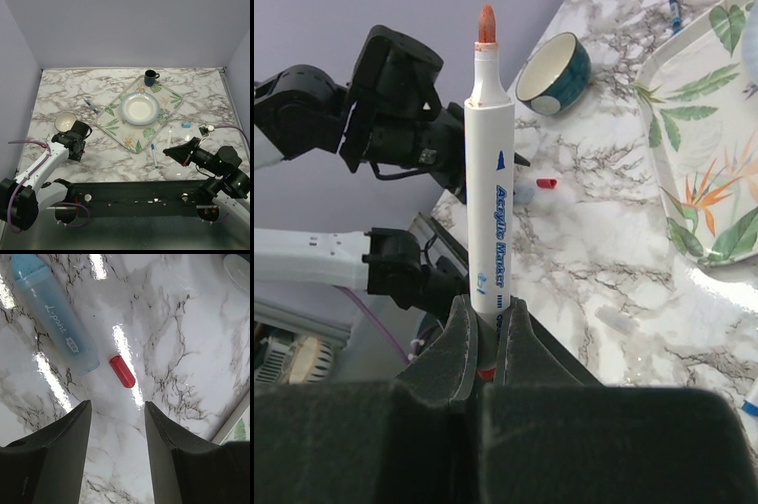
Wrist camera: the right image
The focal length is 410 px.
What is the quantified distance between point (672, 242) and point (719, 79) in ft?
0.593

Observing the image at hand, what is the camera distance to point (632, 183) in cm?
45.3

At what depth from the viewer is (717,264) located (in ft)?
1.065

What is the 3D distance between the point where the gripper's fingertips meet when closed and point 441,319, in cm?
47.0

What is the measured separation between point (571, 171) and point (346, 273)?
0.312 metres

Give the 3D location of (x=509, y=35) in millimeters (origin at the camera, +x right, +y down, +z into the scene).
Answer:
(7, -415, 791)

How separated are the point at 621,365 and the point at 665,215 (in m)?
0.151

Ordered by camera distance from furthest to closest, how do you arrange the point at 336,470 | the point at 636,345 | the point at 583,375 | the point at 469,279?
the point at 469,279 → the point at 583,375 → the point at 636,345 → the point at 336,470

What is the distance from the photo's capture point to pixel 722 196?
14.16 inches

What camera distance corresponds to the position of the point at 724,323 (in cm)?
31.7

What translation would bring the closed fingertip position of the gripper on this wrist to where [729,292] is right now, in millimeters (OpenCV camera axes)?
(183, 12, 175)

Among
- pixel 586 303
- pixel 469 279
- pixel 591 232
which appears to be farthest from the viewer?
pixel 469 279

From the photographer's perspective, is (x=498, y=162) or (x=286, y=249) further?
(x=286, y=249)

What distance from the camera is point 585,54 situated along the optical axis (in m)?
0.562

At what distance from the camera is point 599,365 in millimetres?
386

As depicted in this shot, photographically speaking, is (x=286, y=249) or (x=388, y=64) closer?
(x=388, y=64)

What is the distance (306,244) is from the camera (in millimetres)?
490

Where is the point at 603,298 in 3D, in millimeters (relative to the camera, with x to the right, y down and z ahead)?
(98, 47, 415)

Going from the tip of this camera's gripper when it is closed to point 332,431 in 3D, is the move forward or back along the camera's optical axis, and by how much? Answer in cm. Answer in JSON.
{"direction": "back", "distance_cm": 11.7}

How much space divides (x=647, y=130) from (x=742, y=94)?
94 millimetres

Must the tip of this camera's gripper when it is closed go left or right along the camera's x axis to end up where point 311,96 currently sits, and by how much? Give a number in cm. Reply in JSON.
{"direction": "left", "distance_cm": 16.9}

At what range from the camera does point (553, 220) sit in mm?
525

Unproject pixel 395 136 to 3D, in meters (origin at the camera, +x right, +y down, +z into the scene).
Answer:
(-0.113, -0.117, 0.422)

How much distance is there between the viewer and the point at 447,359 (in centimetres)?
8.9

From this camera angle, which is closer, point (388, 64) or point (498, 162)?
point (498, 162)

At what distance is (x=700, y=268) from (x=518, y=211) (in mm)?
293

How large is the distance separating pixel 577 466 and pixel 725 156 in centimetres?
40.8
